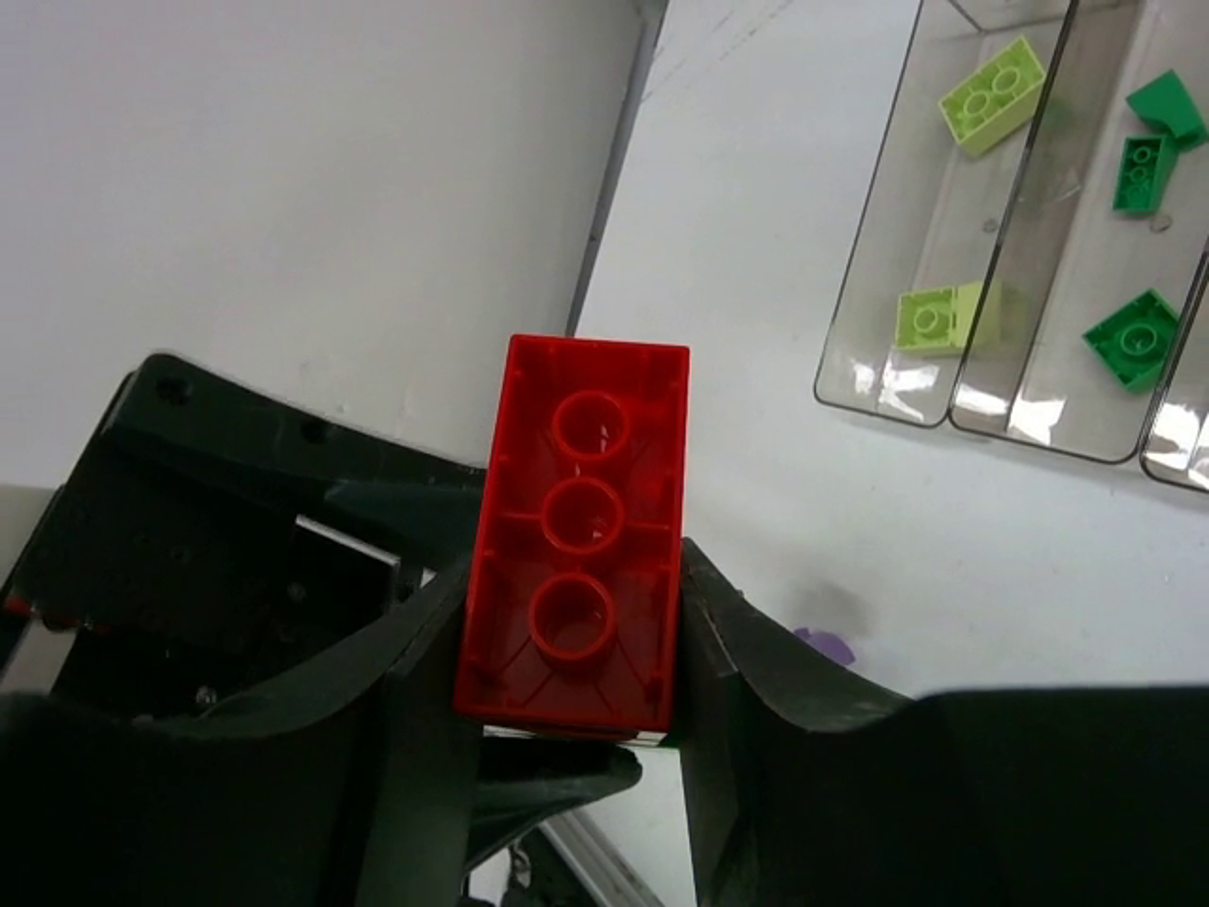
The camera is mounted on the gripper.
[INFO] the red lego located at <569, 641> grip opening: 0.032 m
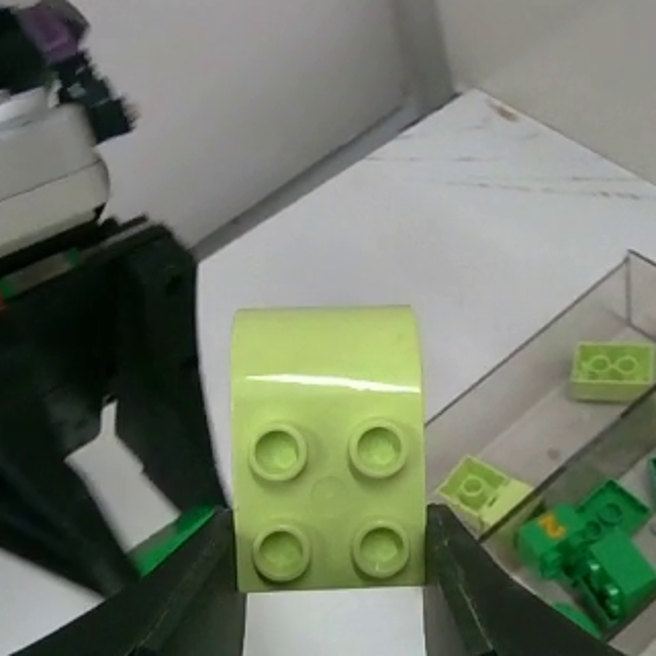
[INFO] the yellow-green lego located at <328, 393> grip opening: 0.031 m
